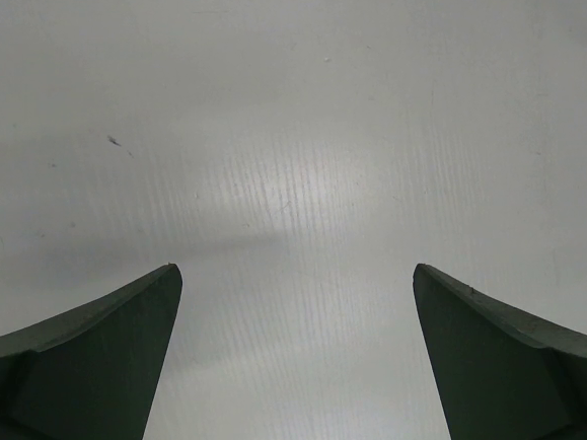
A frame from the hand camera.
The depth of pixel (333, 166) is 0.252 meters.
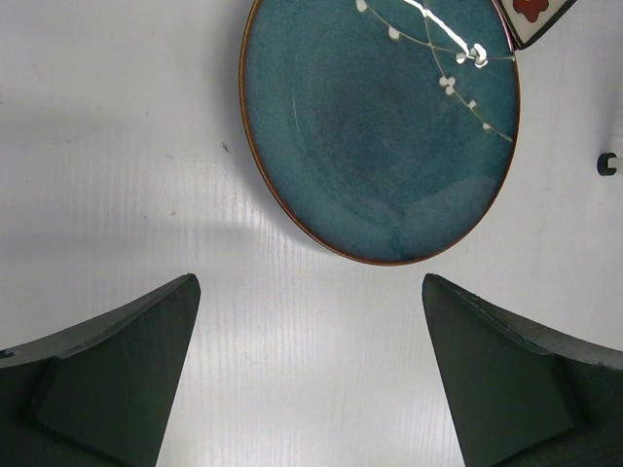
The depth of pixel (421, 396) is 0.318 meters.
